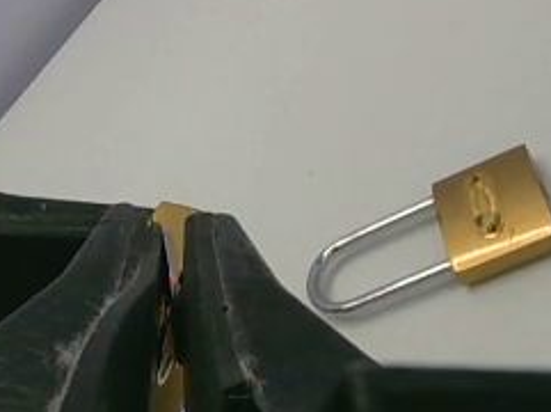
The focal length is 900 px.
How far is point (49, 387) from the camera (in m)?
0.076
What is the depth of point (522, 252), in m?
0.357
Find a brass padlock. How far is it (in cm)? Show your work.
Position in the image: (494, 211)
Edges: (309, 290), (544, 196)
Apparent size = sqrt((544 - 309)^2 + (290 - 196)^2) = 253 px
Actual size ≈ 11.5 cm
Depth = focal length * actual size / apparent size = 900 * 11.5 / 253 = 40.9 cm
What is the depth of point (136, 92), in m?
0.690
